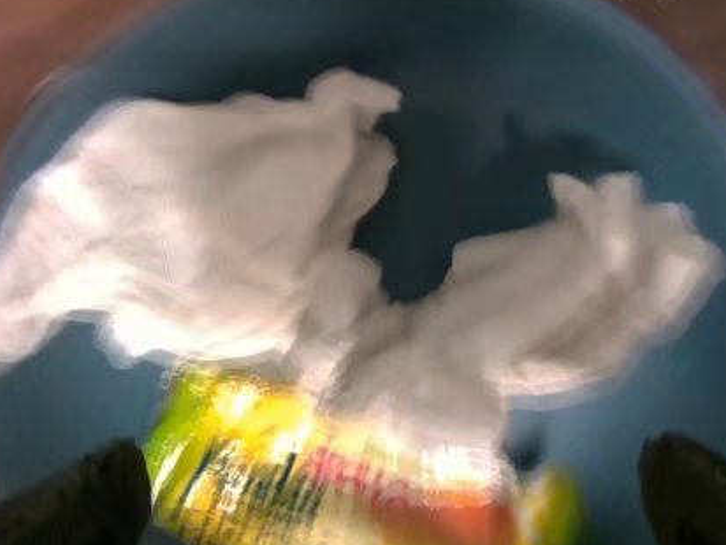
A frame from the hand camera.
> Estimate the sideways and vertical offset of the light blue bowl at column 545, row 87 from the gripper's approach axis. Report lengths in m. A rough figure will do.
0.04 meters right, 0.05 meters up.
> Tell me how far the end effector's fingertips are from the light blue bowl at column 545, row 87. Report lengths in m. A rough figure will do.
0.10 meters.
